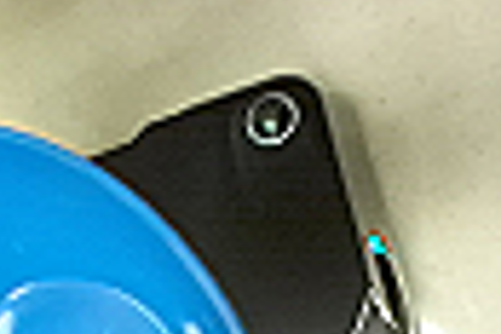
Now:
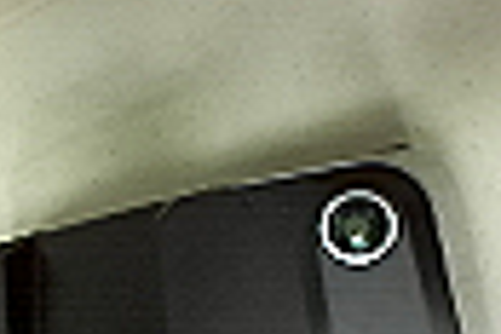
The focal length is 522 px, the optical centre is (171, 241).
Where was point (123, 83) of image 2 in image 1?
[110, 76]
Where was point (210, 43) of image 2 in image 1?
[178, 39]
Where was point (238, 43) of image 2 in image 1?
[201, 37]
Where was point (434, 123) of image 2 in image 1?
[352, 85]
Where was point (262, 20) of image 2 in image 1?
[218, 18]
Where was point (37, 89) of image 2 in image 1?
[39, 87]
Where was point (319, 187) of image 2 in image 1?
[245, 97]
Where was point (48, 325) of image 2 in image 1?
hidden
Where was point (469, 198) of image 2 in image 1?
[381, 139]
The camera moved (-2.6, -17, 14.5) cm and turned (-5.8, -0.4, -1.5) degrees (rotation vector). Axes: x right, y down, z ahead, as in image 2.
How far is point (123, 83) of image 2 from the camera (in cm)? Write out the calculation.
In image 1: (110, 76)
Lens distortion: small
Corrected for the turn = (110, 76) rotated by (5.8, 0.4, 1.5) degrees = (117, 14)
Disparity in y = 14 - 83 = -69 px
Pixels from centre = 14 - 241 = -227 px
Depth = (focal length * move down - pixels from centre * move ahead) / disparity = (522 * (-17) - (-227) * 14.5) / (-69) = (-8874 - (-3291.5)) / (-69) = -5582.5 / (-69) = 80.9 cm
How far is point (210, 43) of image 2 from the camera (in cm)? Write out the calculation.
In image 1: (178, 39)
Lens distortion: small
Corrected for the turn = (178, 39) rotated by (5.8, 0.4, 1.5) degrees = (188, -24)
Disparity in y = -24 - 43 = -67 px
Pixels from centre = -24 - 241 = -265 px
Depth = (focal length * move down - pixels from centre * move ahead) / disparity = (522 * (-17) - (-265) * 14.5) / (-67) = (-8874 - (-3842.5)) / (-67) = -5031.5 / (-67) = 75.1 cm
